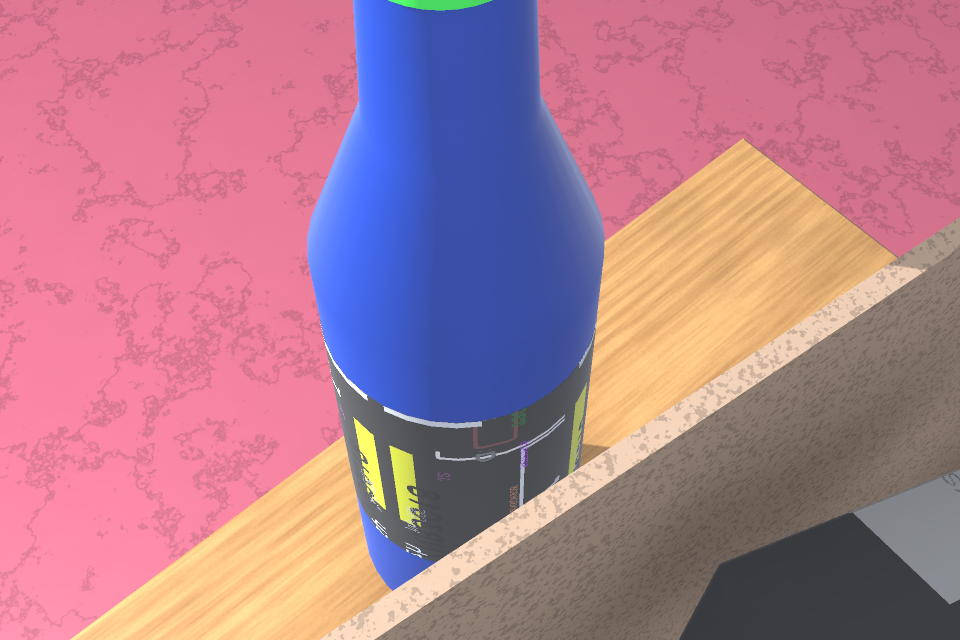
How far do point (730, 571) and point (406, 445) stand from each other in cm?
8.8

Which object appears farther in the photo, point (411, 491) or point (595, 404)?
point (595, 404)

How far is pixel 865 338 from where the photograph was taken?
0.227 meters

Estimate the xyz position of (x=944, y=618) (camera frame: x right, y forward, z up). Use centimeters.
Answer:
(7.8, 22.0, -5.0)

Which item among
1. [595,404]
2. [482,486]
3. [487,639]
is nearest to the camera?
[487,639]

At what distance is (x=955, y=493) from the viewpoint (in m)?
0.250

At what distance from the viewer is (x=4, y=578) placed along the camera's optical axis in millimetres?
1376

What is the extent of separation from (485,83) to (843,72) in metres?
1.645

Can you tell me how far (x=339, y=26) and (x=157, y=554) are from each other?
0.790 m

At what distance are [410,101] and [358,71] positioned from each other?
0.56 inches

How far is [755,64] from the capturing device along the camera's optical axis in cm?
176.2

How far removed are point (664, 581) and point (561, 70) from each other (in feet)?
5.074

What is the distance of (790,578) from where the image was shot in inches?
8.57

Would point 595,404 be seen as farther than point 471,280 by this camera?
Yes

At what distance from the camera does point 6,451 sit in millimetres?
1458

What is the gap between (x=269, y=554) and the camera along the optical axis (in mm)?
376

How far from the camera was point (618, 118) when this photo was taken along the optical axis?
171.3 cm

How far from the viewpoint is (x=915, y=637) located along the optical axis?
214mm

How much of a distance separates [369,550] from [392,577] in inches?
0.56

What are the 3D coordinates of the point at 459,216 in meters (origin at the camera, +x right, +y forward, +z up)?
(-0.004, 0.228, 0.018)

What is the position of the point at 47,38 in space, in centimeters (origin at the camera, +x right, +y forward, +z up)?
(-59.4, 180.3, 38.6)

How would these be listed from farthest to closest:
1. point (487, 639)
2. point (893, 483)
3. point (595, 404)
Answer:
point (595, 404), point (893, 483), point (487, 639)
